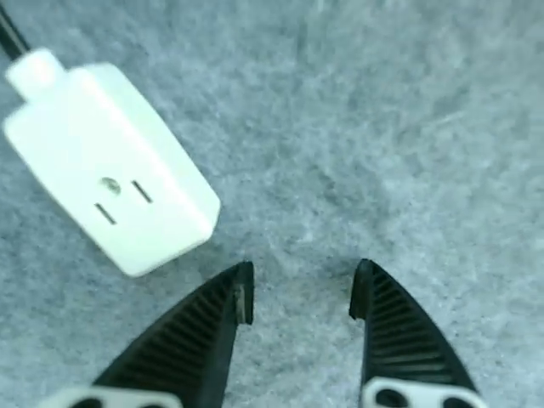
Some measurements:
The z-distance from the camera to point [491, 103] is 10.5 cm.
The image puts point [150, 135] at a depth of 9.4 cm.
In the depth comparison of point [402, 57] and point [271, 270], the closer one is point [402, 57].
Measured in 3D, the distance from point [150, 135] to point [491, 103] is 9.1 cm.
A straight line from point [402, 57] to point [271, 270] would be 7.4 cm long.
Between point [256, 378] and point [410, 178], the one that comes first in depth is point [410, 178].
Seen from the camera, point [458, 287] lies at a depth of 13.0 cm.
